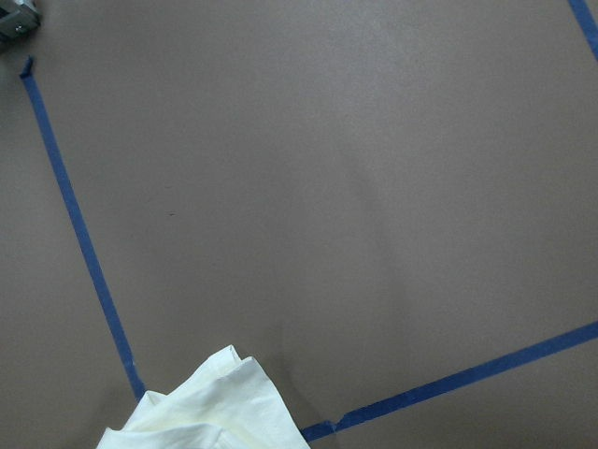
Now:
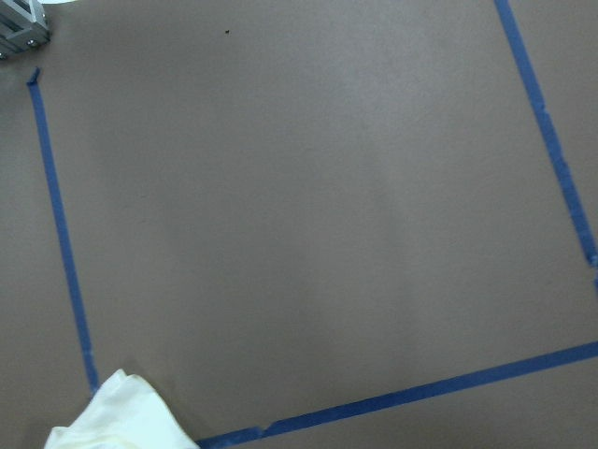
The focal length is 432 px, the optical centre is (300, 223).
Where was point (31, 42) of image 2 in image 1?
[19, 28]
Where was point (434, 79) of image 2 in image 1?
[478, 21]
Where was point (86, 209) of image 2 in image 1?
[106, 207]
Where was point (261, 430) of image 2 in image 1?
[333, 424]
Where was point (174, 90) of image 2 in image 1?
[188, 65]
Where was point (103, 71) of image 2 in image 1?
[104, 53]
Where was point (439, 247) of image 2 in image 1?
[505, 204]
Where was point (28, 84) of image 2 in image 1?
[21, 76]
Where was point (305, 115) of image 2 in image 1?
[338, 77]
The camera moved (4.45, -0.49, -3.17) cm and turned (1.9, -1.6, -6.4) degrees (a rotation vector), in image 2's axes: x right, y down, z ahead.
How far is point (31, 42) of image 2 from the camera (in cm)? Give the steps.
Same point in image 1: (19, 28)
Lens distortion: small
Corrected for the turn = (19, 28) rotated by (-1.9, 1.6, 6.4) degrees = (62, 20)
Parallax in x = 62 - 31 = 31 px
Pixels from centre = 62 - 300 = -238 px
Depth = (focal length · move right - pixels from centre · move ahead) / parallax = (432 · 4.45 - (-238) · (-3.17)) / 31 = (1922.4 - 754.46) / 31 = 1167.94 / 31 = 37.7 cm
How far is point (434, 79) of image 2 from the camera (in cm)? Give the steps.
Same point in image 1: (478, 21)
Lens distortion: small
Corrected for the turn = (478, 21) rotated by (-1.9, 1.6, 6.4) degrees = (510, 57)
Parallax in x = 510 - 434 = 76 px
Pixels from centre = 510 - 300 = 210 px
Depth = (focal length · move right - pixels from centre · move ahead) / parallax = (432 · 4.45 - 210 · (-3.17)) / 76 = (1922.4 - (-665.7)) / 76 = 2588.1 / 76 = 34.1 cm
